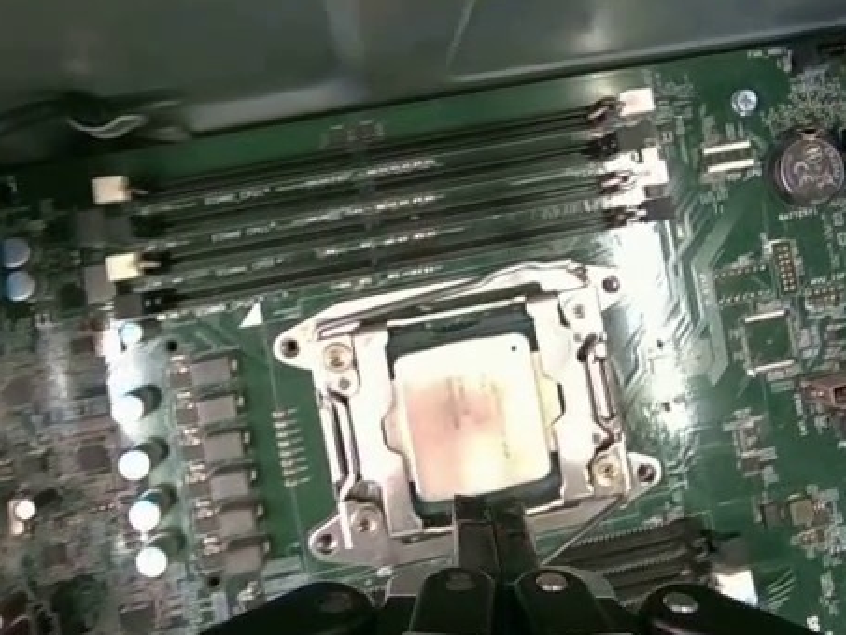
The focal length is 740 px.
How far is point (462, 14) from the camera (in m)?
0.157
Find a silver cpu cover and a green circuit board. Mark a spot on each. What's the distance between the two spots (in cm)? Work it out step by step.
Silver cpu cover: pixel (507, 408), depth ≈ 20.6 cm
Green circuit board: pixel (759, 294), depth ≈ 22.2 cm
Difference across the image ≈ 8.3 cm
Depth difference = 22.2 − 20.6 = 1.6 cm
Total distance = √(difference across the image² + depth difference²) = √(8.3² + 1.6²) = 8.5 cm
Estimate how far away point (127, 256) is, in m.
0.187
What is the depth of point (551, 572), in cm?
11.6
